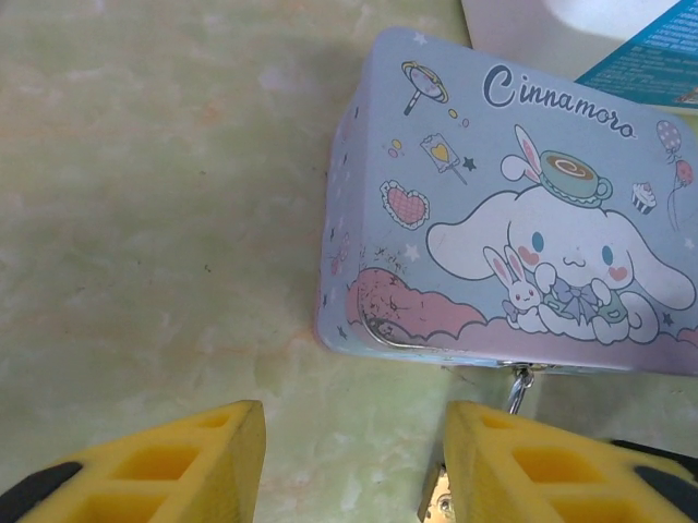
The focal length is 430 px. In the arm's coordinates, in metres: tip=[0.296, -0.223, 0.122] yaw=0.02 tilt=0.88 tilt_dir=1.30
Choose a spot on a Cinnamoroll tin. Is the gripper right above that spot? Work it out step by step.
Cinnamoroll tin: at (513, 196)
Going straight down, the gripper lands at: (276, 399)
Gap right in the picture: about 0.076 m
Gap up in the picture: about 0.077 m
Picture right, in the arm's axes = (cos(yaw), sin(yaw)) = (cos(0.02), sin(0.02)) = (1.000, 0.020)
Picture up, in the arm's axes = (-sin(yaw), cos(yaw)) = (-0.020, 1.000)
Move = gap right * picture right + gap up * picture up = 0.076 * (1.000, 0.020) + 0.077 * (-0.020, 1.000) = (0.074, 0.079) m
Target = tip + move = (0.296, -0.223) + (0.074, 0.079) = (0.370, -0.144) m
Distance to move = sqrt(0.074^2 + 0.079^2) = 0.108 m
Lined up (within 0.02 m)? 0.108 >= 0.02, so no
